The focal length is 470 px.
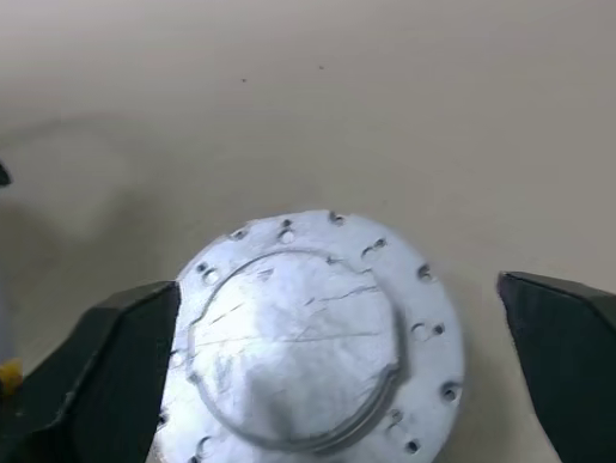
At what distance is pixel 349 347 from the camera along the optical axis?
0.400 feet

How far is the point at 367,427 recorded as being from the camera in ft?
0.38

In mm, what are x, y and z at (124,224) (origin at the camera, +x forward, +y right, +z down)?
(208, -82, -3)

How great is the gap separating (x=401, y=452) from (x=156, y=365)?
0.07 meters

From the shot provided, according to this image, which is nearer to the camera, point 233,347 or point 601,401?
point 601,401

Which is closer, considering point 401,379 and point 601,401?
point 601,401

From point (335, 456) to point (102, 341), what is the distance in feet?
0.24

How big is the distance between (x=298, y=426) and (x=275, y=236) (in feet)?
0.18

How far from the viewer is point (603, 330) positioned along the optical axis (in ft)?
0.23

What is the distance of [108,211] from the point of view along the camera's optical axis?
21.4cm

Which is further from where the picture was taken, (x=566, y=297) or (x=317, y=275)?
(x=317, y=275)

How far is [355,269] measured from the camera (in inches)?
5.27

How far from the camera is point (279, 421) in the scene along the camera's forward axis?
11.7cm

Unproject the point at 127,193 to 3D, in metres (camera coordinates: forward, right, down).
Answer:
(0.218, -0.085, -0.018)

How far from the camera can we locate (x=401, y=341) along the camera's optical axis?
4.93 inches

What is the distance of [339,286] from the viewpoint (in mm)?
130

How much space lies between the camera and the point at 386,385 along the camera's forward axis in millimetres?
118

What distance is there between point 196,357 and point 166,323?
0.04m

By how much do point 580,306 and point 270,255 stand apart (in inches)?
3.28

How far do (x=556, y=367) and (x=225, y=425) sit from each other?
0.258ft

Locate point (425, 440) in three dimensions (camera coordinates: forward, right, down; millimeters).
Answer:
(114, 29, 51)
